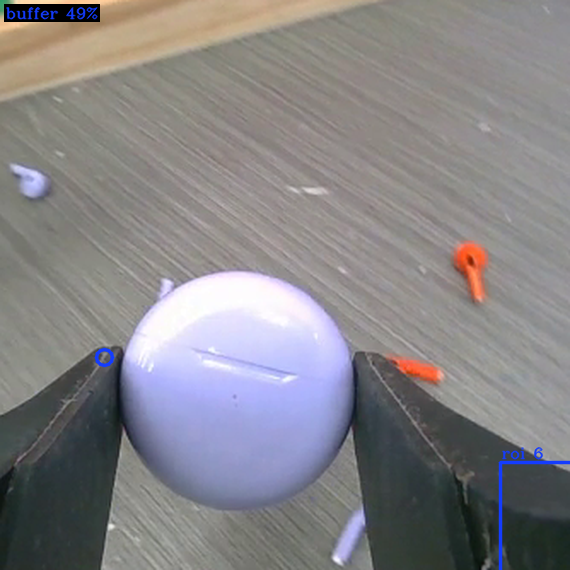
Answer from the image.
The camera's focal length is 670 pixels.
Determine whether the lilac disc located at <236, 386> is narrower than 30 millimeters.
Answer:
no
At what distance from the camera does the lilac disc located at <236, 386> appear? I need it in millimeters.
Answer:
130
